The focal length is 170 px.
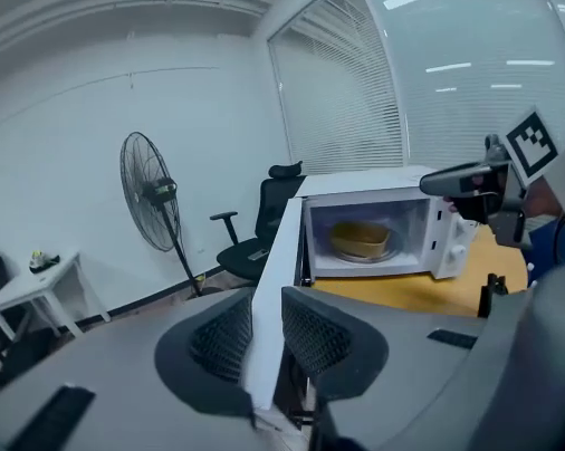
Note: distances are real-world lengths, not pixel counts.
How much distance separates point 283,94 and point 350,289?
176.1 cm

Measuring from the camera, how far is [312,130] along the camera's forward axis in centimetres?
133.6

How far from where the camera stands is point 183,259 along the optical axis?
1150mm

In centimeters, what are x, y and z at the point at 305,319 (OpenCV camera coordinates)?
(1.2, 4.9, 8.2)

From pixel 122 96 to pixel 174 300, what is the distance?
1.933 metres

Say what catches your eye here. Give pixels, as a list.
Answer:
- container [361,239]

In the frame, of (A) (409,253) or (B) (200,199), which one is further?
(B) (200,199)

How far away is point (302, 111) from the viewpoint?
4.329 ft

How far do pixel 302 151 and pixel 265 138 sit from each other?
47.5 centimetres

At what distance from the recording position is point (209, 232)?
1.585 m

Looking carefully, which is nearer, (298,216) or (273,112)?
(298,216)

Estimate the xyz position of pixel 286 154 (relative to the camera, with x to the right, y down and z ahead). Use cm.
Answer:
(5.0, -74.6, 167.9)

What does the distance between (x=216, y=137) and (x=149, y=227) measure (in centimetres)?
99.9

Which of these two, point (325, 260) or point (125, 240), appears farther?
point (125, 240)

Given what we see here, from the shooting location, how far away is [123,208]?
1054 mm

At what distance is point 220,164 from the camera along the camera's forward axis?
1.483 metres

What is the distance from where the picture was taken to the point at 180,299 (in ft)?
4.669

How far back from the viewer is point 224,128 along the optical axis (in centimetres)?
140.9
